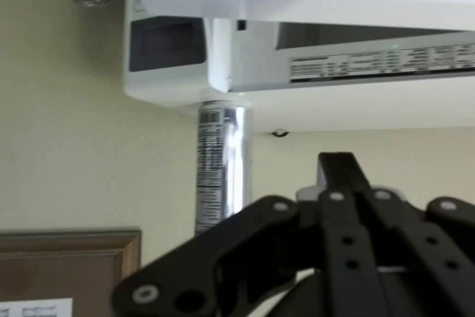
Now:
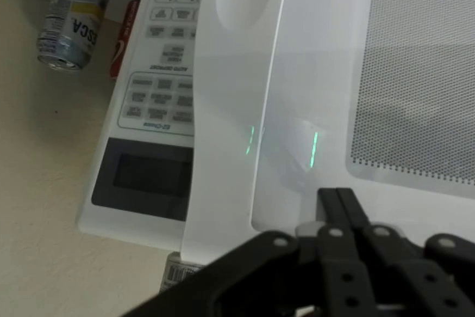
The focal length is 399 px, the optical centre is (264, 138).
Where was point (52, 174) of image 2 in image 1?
[107, 97]
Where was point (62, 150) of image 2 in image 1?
[111, 76]
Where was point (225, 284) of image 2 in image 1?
on the gripper
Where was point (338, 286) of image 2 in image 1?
on the gripper
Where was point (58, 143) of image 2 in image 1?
[106, 71]
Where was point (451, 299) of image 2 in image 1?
on the gripper
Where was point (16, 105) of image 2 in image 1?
[67, 46]
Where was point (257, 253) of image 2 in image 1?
on the gripper
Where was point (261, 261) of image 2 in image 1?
on the gripper
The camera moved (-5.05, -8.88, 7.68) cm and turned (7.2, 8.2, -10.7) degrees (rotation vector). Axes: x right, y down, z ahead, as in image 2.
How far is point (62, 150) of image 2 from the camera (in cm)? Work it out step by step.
Match in image 1: (111, 76)
Lens distortion: small
Corrected for the turn = (111, 76) rotated by (-7.2, -8.2, 10.7) degrees = (55, 90)
Parallax in y = 90 - 150 = -60 px
Pixels from centre = 90 - 138 = -48 px
Depth = (focal length · move down - pixels from centre · move ahead) / parallax = (399 · (-8.88) - (-48) · 7.68) / (-60) = (-3543.12 - (-368.64)) / (-60) = -3174.48 / (-60) = 52.9 cm
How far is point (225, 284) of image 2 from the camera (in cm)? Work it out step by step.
Match in image 1: it moves with the camera, so can't triangulate
Depth ≈ 9.7 cm
